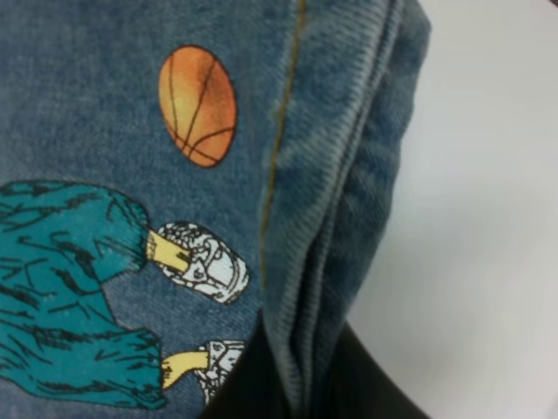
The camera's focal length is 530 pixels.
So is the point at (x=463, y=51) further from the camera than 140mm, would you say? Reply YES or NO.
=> YES
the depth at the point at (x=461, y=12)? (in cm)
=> 26.3
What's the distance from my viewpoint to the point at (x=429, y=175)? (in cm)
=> 28.6
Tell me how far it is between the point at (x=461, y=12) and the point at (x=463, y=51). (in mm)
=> 18
